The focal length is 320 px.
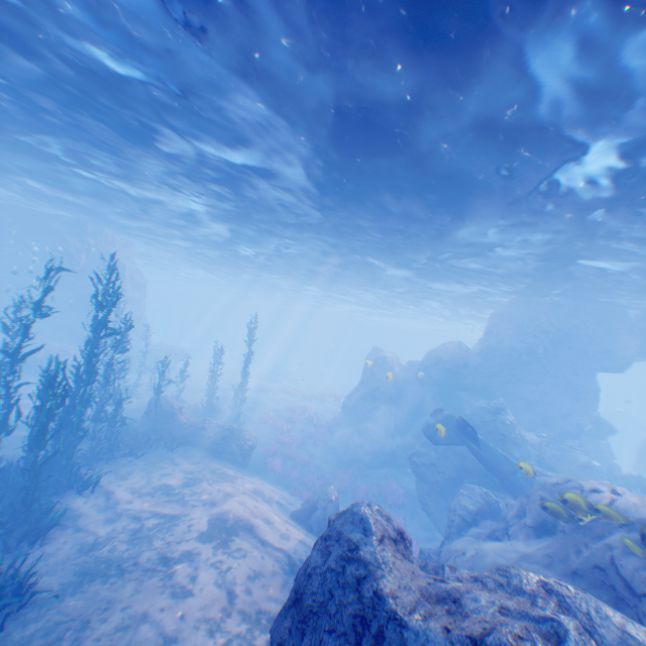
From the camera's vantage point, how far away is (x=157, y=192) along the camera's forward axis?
56.2 ft

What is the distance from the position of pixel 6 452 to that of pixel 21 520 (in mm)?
6085

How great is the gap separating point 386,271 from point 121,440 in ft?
64.2

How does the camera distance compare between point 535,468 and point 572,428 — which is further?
point 572,428

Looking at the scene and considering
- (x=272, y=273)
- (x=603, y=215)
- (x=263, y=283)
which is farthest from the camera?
(x=263, y=283)

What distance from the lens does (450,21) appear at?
5844 millimetres

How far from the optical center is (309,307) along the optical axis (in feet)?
217

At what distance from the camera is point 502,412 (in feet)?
61.2

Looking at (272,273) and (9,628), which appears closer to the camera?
(9,628)

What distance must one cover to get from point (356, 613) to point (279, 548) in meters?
4.99

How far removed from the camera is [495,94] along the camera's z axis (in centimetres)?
720

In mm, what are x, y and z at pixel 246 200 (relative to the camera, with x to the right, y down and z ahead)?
(-3762, -6054, 15945)

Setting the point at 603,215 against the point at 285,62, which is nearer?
the point at 285,62

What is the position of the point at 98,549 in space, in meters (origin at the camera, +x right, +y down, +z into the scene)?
(-5.87, 5.92, 8.45)

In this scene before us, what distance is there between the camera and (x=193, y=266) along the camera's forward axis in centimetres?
4097

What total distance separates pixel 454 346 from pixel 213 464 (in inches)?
697

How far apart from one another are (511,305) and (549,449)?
10309mm

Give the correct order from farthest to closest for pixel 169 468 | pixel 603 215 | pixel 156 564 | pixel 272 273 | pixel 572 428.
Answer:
pixel 272 273 → pixel 572 428 → pixel 169 468 → pixel 603 215 → pixel 156 564

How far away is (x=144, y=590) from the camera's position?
268 inches

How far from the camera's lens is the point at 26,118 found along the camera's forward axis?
12.1 meters

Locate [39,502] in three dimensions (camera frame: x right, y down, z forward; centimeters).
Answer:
(-804, 509, 917)

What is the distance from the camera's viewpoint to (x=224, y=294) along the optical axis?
7288cm

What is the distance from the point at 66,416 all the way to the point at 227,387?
22.5m
